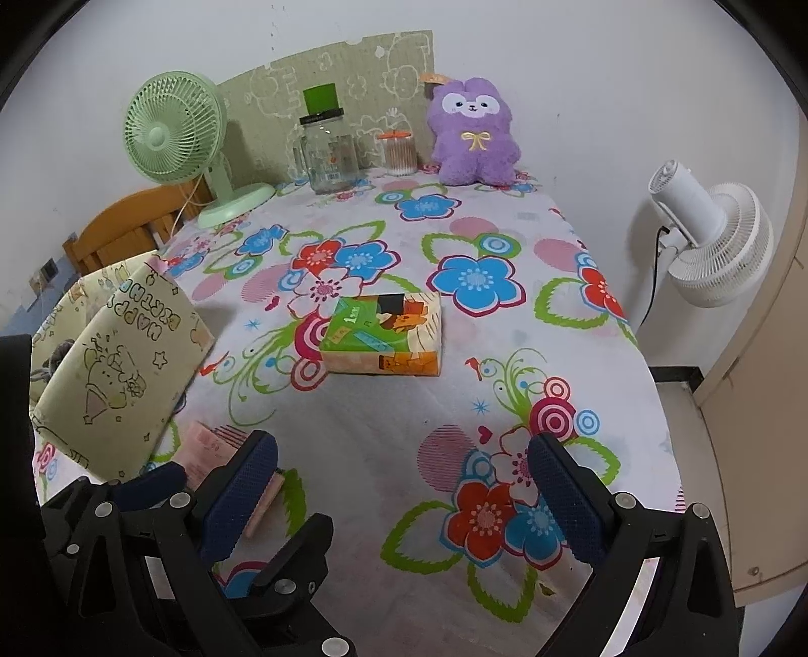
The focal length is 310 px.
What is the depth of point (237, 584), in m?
0.108
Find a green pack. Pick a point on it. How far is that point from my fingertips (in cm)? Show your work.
Where the fingertips would meet: pixel (404, 432), depth: about 12.9 cm
Green pack: pixel (387, 334), depth: about 18.1 cm
Forward = object depth - fingertip depth = 18.1 - 12.9 = 5.2 cm
Right of the fingertips: about -1.0 cm
Down from the fingertips: about -4.4 cm
Straight-line distance = sqrt(forward^2 + right^2 + down^2) = sqrt(5.2^2 + (-1.0)^2 + (-4.4)^2) = 6.9 cm
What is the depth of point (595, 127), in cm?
39.8
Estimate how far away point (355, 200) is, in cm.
41.1
